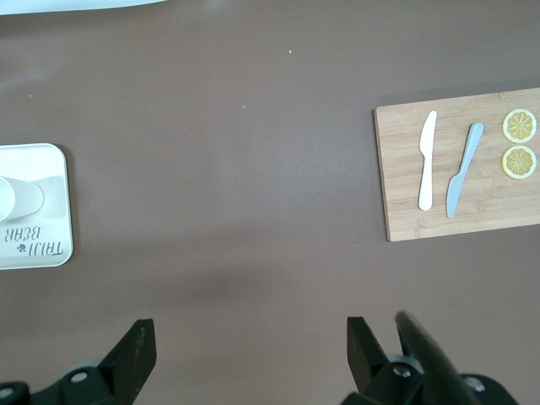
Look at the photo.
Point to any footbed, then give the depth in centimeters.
I can't see the footbed here.

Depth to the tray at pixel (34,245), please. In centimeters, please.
Around 58.4 cm

